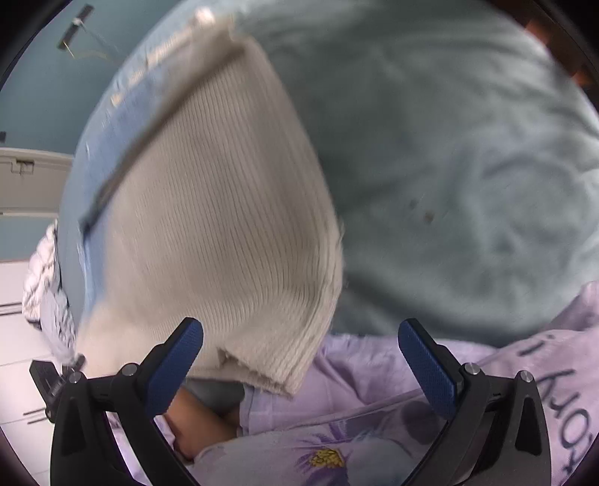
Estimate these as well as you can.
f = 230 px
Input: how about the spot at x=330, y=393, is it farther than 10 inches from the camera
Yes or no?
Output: no
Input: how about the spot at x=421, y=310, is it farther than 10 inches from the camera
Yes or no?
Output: no
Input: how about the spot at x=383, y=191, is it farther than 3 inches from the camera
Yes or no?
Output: yes
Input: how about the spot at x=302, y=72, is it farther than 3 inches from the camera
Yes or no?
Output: yes
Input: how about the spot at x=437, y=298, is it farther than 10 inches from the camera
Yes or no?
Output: no
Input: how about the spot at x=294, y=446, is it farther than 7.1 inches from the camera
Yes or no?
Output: no
